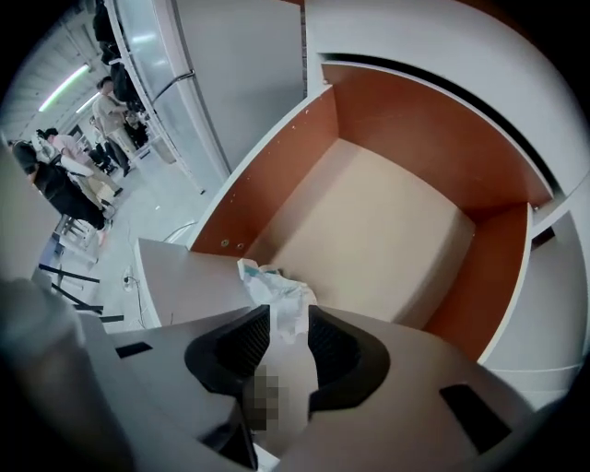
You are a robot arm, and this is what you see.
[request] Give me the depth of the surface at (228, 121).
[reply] The camera is 36.7 cm from the surface at (228, 121).
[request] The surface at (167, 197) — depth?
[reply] The camera is 98.4 cm from the surface at (167, 197).
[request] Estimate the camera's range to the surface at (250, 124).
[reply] I'd say 42.8 cm.
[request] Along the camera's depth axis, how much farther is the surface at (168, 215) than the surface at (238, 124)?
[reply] Looks like 54.9 cm.
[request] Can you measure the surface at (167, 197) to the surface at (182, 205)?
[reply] About 29.5 cm apart.
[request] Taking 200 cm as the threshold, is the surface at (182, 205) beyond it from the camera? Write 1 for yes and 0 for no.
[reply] 0
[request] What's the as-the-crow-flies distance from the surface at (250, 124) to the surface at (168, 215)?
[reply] The distance is about 107.5 cm.
